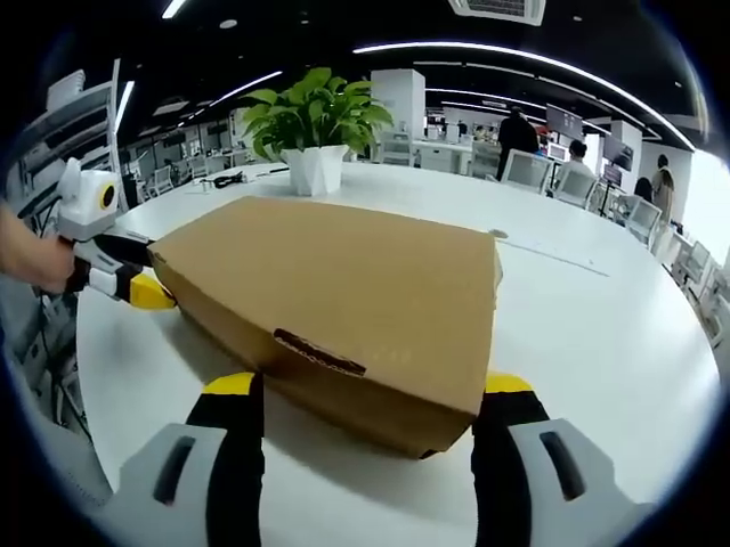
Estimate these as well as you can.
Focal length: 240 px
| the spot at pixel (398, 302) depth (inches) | 4.1 |
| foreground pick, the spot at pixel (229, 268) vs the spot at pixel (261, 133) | spot at pixel (229, 268) |
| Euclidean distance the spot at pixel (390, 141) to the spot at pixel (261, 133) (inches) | 113.3 |
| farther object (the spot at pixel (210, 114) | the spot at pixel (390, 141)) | spot at pixel (210, 114) |
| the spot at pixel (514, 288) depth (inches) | 10.2 |
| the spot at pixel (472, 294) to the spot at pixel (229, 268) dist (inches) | 5.2 |
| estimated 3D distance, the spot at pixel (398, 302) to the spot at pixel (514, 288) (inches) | 9.2 |
